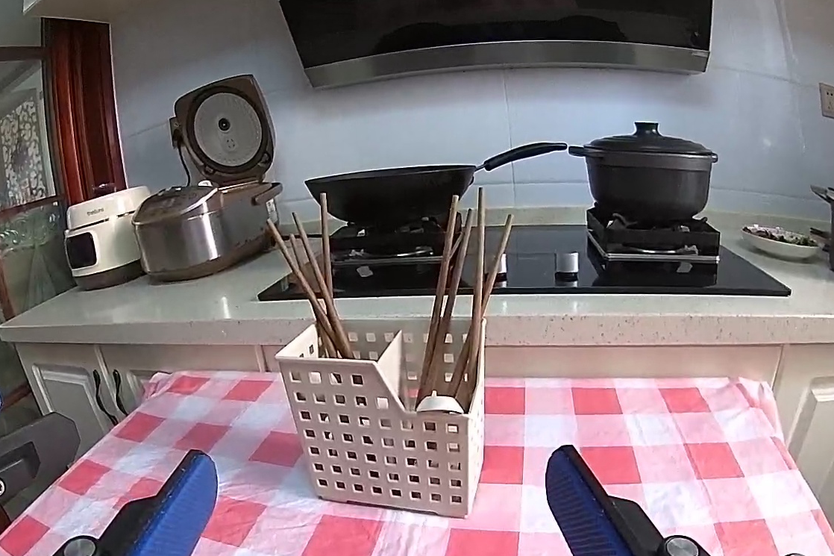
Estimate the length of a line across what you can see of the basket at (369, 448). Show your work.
True size: about 15.6 cm
Edge pixels: (378, 504), (380, 322)
Size in the image = sqrt((380 - 378)^2 + (504 - 322)^2) = 182 px
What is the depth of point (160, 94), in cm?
112.5
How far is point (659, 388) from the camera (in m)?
0.482
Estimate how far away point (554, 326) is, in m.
0.498
